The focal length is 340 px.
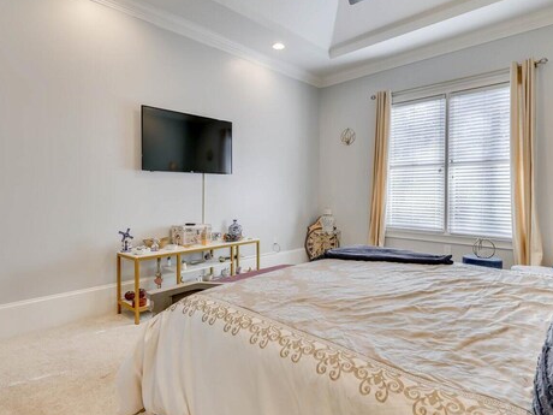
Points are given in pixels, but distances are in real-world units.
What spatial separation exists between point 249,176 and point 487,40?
3.12 meters

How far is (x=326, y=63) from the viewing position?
4.61 meters

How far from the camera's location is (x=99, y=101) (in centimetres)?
309

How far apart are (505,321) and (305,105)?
171 inches

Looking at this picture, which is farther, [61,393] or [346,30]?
[346,30]

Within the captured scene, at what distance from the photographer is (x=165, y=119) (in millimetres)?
3460

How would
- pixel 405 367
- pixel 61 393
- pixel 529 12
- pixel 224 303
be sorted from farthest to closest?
1. pixel 529 12
2. pixel 61 393
3. pixel 224 303
4. pixel 405 367

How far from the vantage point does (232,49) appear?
4.09m

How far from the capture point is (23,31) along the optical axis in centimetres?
268

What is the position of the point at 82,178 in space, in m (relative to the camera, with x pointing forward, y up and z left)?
(3.02, 0.26, 1.74)

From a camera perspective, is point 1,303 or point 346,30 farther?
point 346,30

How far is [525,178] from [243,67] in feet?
11.1

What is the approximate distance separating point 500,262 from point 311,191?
269 centimetres

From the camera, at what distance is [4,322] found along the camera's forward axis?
2.66m

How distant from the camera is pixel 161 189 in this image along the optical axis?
11.7 ft

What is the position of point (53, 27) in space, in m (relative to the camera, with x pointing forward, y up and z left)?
(2.82, 1.52, 1.88)

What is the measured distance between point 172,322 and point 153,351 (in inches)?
7.2

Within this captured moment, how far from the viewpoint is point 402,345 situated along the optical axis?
1.08 meters

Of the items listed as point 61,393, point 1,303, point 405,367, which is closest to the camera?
point 405,367

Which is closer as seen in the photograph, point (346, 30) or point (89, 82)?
point (89, 82)

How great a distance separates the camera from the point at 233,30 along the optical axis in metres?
3.74

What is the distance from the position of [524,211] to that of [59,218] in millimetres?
4360

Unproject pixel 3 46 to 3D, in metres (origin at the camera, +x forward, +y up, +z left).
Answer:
(2.60, 1.25, 2.12)
